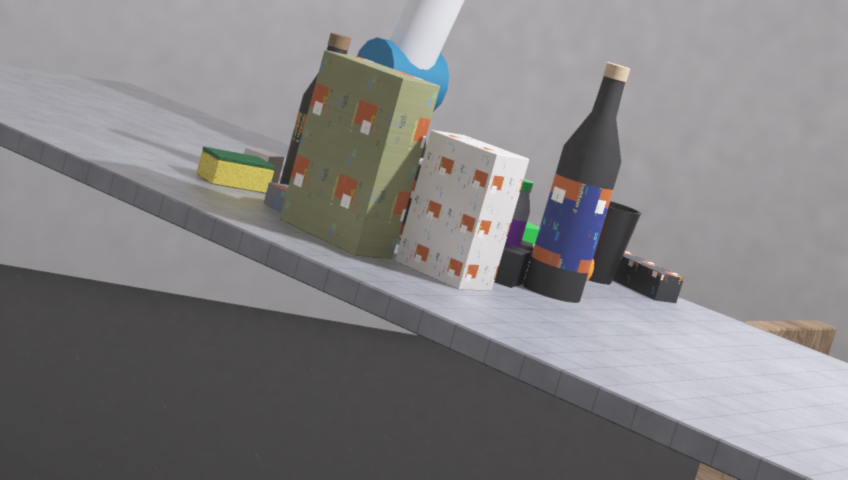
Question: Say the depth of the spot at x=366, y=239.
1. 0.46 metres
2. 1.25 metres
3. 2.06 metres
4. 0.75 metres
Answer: 3.

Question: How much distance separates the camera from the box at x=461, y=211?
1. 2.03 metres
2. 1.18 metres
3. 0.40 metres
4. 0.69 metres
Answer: 1.

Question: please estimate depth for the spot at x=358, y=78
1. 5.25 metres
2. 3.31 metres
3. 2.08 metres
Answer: 3.

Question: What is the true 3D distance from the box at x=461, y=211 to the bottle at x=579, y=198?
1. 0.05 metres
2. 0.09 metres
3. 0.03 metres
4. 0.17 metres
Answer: 4.

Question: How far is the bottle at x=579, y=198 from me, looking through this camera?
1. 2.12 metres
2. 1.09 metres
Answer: 1.

